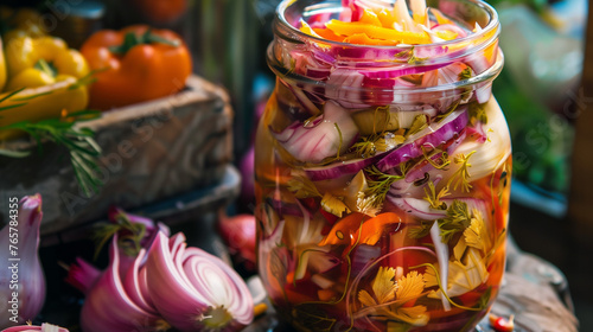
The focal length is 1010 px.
The estimated distance from the yellow bell pepper slice @ 377,32 to the sliced red onion @ 441,260 is 8.9 cm.
Taking depth into account, the spot at pixel 58,71 and the spot at pixel 321,141 are 17.5 cm apart.
The direct distance between the spot at pixel 33,100 and the spot at pixel 71,63 works out to 4.1 cm.
